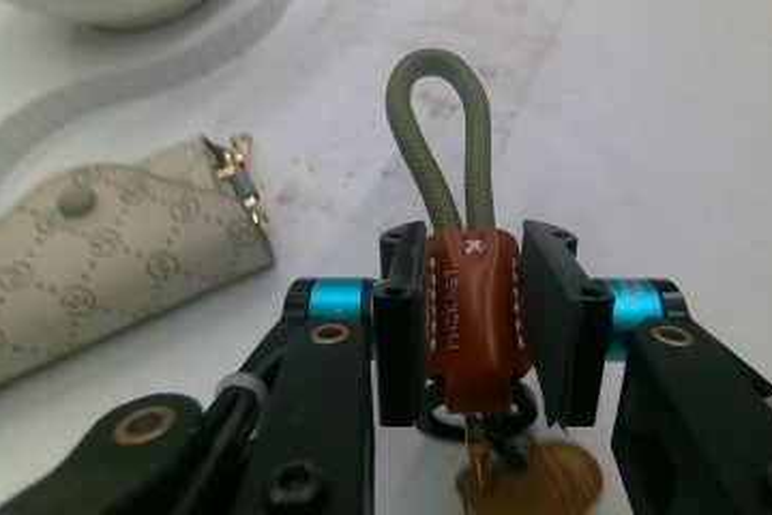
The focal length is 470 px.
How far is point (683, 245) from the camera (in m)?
0.159
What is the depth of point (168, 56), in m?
0.217
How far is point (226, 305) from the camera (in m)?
0.157
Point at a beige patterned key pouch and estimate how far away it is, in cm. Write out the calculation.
Location: (125, 239)
Edges: (72, 170), (138, 321)
Size in pixels = √((138 − 72)² + (321 − 170)²) = 165 px
Physical size ≈ 5.3 cm
Distance from the camera = focal length × physical size ÷ size in pixels = 470 × 5.3 ÷ 165 = 15.1 cm
